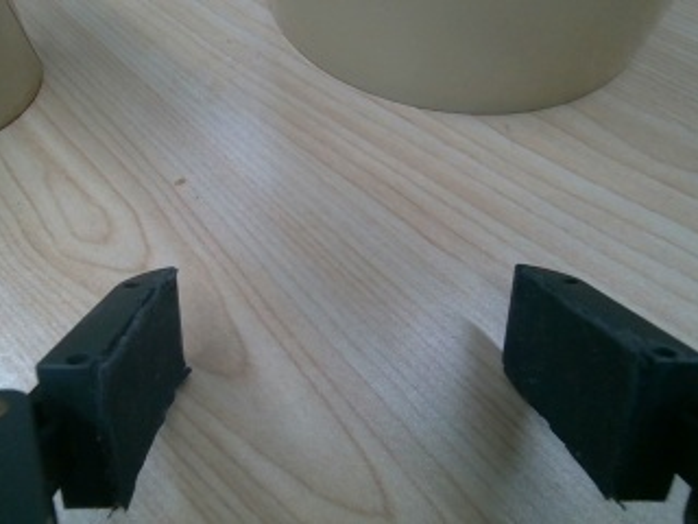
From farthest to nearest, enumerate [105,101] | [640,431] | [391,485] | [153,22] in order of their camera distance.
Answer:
[153,22] → [105,101] → [391,485] → [640,431]

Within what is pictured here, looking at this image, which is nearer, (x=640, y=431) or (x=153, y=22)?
(x=640, y=431)

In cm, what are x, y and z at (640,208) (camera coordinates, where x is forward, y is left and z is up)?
(13.3, -7.7, 1.4)

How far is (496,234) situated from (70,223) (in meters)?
0.110

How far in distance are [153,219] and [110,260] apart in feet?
0.050

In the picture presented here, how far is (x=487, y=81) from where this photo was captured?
137 mm

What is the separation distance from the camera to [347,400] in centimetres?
10.1

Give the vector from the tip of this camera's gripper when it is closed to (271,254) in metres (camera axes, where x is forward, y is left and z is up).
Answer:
(0.004, 0.017, 0.008)

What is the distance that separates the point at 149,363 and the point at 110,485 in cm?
1.8

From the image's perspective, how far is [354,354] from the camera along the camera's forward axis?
10.6 cm

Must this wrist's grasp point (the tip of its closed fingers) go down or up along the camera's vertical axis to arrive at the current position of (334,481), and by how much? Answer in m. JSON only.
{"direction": "down", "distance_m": 0.037}

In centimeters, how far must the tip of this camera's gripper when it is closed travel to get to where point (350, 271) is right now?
0.6

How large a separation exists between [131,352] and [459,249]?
0.083 meters

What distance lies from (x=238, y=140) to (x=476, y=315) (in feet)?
0.264

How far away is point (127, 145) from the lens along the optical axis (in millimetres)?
131

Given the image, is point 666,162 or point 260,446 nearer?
point 260,446

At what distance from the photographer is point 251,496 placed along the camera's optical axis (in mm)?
90

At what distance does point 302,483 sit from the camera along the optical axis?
9.2 centimetres

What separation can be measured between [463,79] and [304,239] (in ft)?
0.213

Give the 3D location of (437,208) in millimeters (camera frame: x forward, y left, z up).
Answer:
(128, -23, 14)

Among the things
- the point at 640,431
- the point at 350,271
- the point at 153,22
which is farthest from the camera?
the point at 153,22

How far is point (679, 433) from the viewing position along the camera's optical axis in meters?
0.066

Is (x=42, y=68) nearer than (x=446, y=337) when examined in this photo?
No

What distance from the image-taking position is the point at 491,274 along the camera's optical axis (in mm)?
119

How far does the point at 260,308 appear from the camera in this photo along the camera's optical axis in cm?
11.0

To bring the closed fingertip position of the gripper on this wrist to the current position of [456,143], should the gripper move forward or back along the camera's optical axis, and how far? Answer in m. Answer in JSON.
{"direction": "forward", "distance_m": 0.028}

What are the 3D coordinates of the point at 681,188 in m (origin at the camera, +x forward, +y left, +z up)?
(0.138, -0.090, 0.020)
